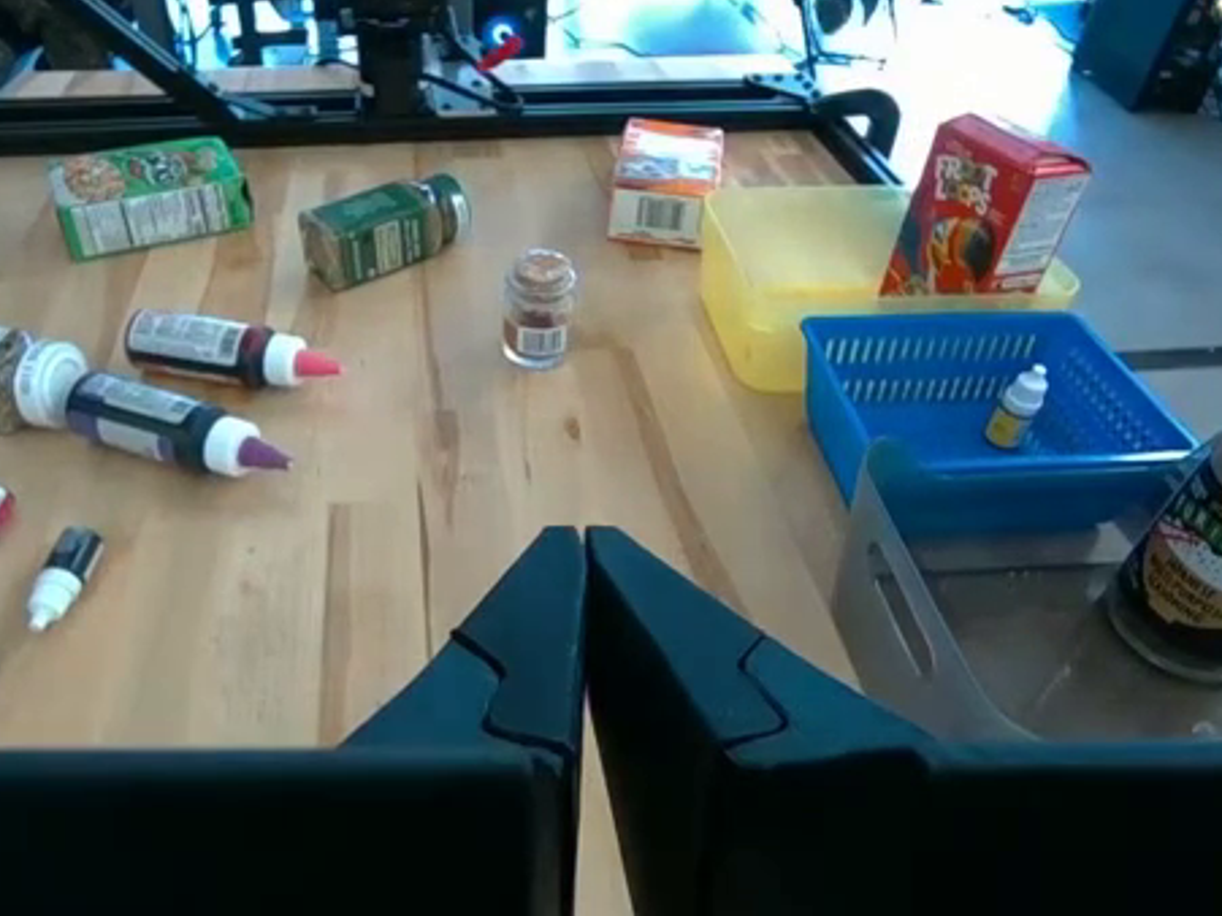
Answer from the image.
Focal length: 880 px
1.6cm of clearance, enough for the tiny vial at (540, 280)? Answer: Nope.
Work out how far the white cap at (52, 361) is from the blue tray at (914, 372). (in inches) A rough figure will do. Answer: 18in.
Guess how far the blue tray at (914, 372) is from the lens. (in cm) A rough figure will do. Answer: 47cm.
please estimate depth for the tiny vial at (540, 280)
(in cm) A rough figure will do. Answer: 48cm.
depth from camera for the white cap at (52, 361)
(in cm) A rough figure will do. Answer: 44cm.
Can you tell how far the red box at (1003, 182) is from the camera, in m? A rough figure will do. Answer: 0.45m.
